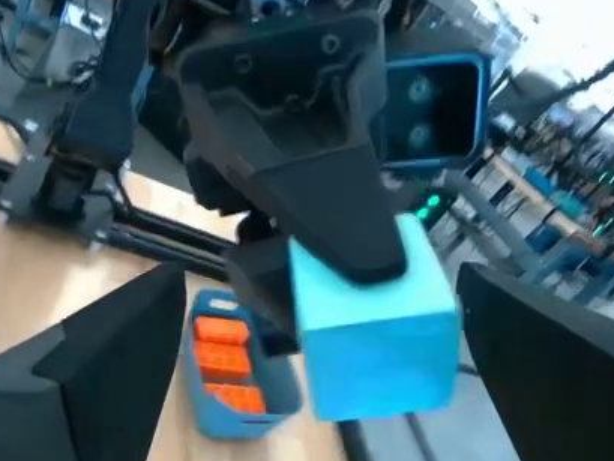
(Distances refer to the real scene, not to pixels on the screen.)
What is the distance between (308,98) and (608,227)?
404.1 centimetres

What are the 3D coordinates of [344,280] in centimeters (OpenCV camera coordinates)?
(0.8, 1.1, 10.7)

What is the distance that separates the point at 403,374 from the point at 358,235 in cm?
3.1

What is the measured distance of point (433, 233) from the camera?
167.82 inches

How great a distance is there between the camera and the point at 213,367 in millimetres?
512

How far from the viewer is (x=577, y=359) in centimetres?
7.5

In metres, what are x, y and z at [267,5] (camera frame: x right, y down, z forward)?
(-0.013, -0.075, 0.157)

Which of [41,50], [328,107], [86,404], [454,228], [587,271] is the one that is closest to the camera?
[86,404]

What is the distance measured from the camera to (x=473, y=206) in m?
3.880

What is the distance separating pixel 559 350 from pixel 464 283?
3.0 centimetres

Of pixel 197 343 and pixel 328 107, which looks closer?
pixel 328 107

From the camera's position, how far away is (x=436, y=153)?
7.78 inches

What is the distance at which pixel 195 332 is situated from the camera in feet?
1.730

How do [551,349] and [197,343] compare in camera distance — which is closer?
[551,349]

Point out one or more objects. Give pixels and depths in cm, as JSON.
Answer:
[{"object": "cube", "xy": [376, 328], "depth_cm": 9.9}, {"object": "blue-grey tray", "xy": [243, 421], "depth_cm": 45.4}]

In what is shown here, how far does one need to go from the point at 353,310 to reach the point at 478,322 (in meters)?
0.025

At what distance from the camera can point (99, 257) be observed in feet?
1.856

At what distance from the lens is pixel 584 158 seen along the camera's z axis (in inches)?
148.17
